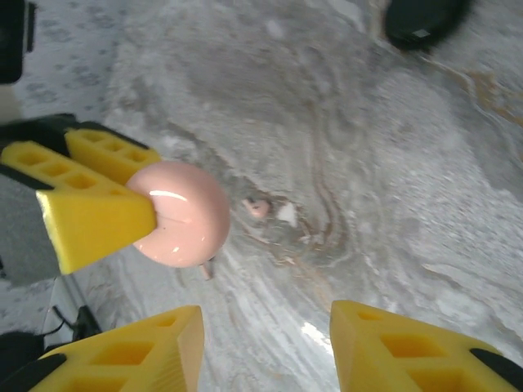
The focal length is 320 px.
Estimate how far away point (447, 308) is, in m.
0.17
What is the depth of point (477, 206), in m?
0.17
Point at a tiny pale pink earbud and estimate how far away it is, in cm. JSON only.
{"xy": [257, 207], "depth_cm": 27.7}
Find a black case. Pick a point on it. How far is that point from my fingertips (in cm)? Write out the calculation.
Where the fingertips would meet: pixel (266, 317), depth: about 9.3 cm
Black case: pixel (425, 20), depth: about 18.5 cm
Forward = object depth - fingertip depth = 18.5 - 9.3 = 9.2 cm
Right of the fingertips: about 9.4 cm
Down from the fingertips: about -13.8 cm
Total distance = sqrt(forward^2 + right^2 + down^2) = sqrt(9.2^2 + 9.4^2 + (-13.8)^2) = 19.1 cm
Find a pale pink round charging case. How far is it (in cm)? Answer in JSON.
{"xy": [182, 214], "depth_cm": 12.8}
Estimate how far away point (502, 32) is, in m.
0.17
